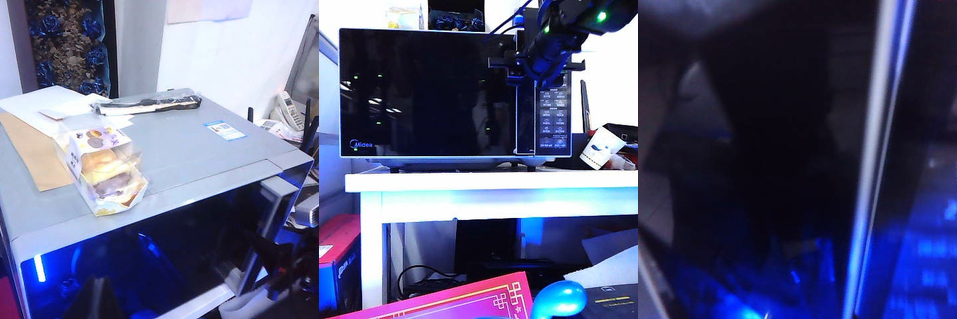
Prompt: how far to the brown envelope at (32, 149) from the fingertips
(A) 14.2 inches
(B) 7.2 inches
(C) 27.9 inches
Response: A

